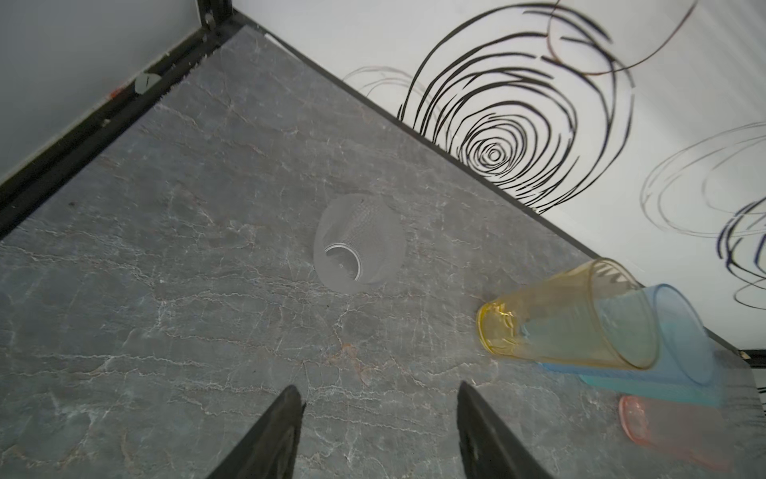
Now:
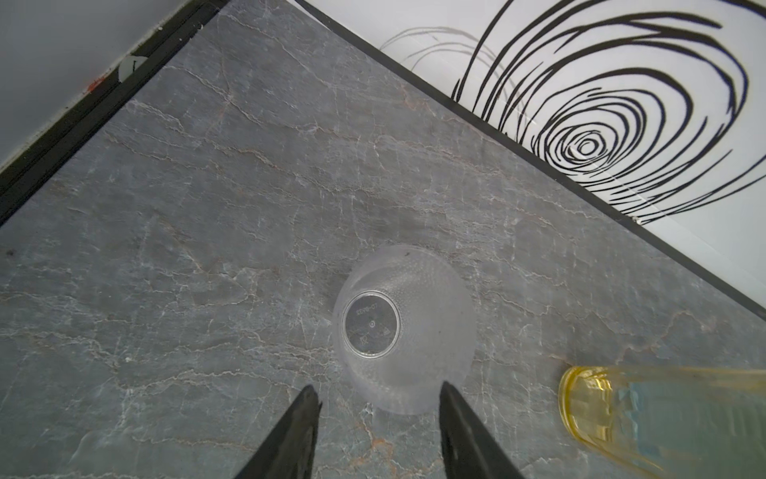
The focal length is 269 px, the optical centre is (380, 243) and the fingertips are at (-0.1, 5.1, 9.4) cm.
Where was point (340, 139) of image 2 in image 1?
[314, 140]
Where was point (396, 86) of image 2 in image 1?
[355, 106]
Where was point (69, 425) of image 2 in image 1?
[120, 323]
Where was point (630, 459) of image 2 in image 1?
[525, 356]
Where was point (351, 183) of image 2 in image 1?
[323, 170]
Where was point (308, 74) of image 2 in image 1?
[289, 94]
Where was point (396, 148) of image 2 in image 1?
[356, 149]
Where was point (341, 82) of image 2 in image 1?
[314, 101]
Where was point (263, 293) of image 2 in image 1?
[260, 242]
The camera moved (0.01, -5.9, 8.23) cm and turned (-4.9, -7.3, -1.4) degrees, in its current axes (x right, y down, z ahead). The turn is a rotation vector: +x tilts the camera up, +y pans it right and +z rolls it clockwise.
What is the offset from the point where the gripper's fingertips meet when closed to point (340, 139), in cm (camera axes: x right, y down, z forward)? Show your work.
In image 1: (314, 140)
Lens distortion: small, but non-square pixels can throw off triangulation
Estimated depth ≈ 23.7 cm
Right of the camera ≈ -3.5 cm
Down from the camera ≈ -8.6 cm
From the fingertips = (right, down, depth) − fingertips = (-3.5, -8.6, 23.7) − (-0.1, 5.1, 9.4) = (-3.4, -13.7, 14.3) cm
Between the fingers? no
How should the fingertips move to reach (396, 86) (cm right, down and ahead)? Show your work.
In image 1: (355, 106)
Lens distortion: small, but non-square pixels can throw off triangulation
Estimated depth ≈ 27.1 cm
Right of the camera ≈ 1.6 cm
Down from the camera ≈ -14.8 cm
From the fingertips = (right, down, depth) − fingertips = (1.6, -14.8, 27.1) − (-0.1, 5.1, 9.4) = (1.7, -19.9, 17.7) cm
Between the fingers? no
